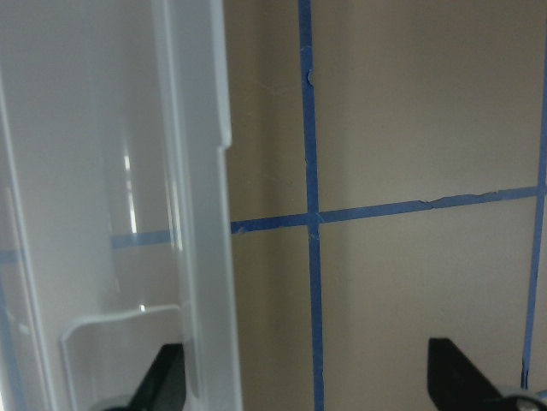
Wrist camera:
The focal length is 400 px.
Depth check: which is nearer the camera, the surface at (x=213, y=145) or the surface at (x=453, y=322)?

surface at (x=213, y=145)

